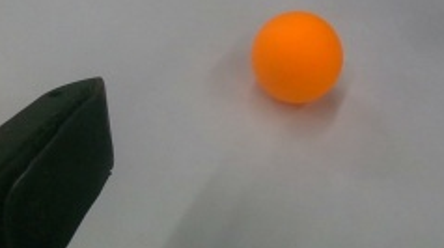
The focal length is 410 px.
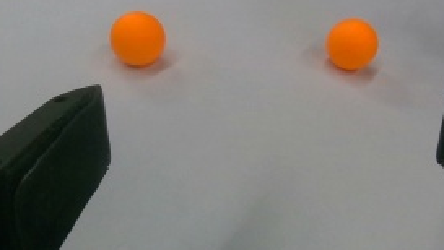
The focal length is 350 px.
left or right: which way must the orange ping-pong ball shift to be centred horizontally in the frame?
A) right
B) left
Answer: A
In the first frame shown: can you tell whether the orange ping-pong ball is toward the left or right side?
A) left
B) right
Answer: B
